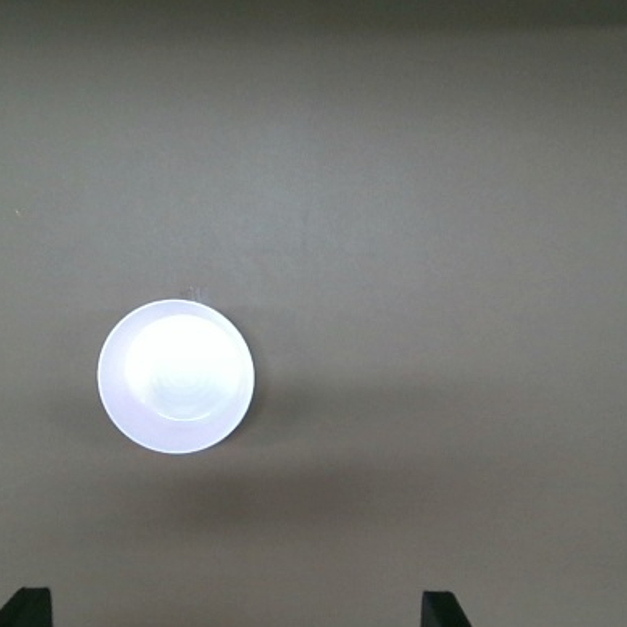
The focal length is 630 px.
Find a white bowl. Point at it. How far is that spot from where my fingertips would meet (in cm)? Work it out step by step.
Where the fingertips would meet: pixel (239, 602), depth ≈ 16.4 cm
White bowl: pixel (174, 363), depth ≈ 52.0 cm
Ahead = object depth - fingertip depth = 52.0 - 16.4 = 35.6 cm
Right of the fingertips ≈ -7.6 cm
Down from the fingertips ≈ -6.5 cm
Distance = sqrt(ahead^2 + right^2 + down^2) = sqrt(35.6^2 + (-7.6)^2 + (-6.5)^2) = 37.0 cm
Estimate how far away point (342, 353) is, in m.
0.525
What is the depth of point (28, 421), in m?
0.522
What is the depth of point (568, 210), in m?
0.518
